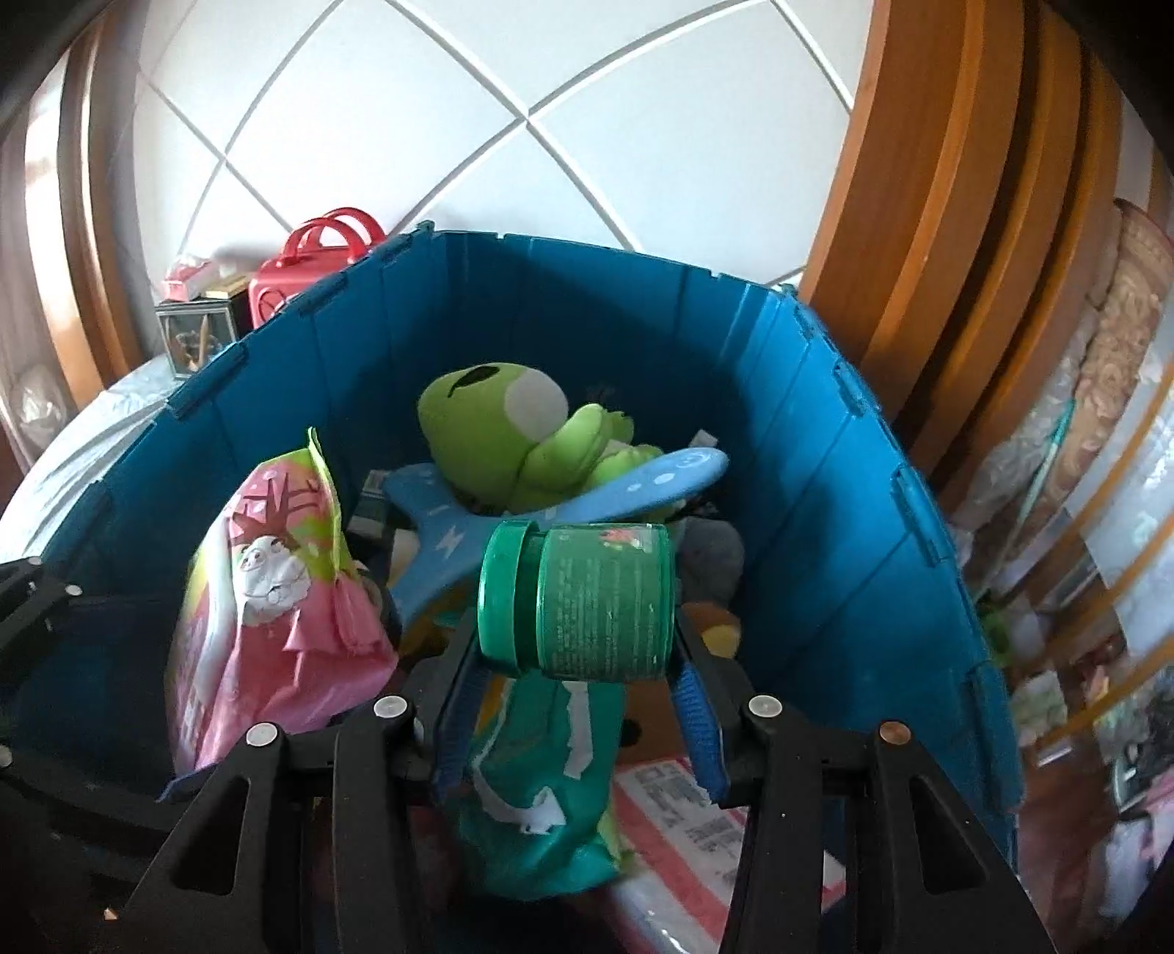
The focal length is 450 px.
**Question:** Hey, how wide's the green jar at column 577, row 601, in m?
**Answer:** 0.042 meters

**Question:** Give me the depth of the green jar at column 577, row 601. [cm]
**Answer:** 9.3 centimeters

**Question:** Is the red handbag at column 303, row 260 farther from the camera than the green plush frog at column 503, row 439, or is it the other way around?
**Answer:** the red handbag

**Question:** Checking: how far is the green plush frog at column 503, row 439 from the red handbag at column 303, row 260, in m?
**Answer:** 0.516 meters

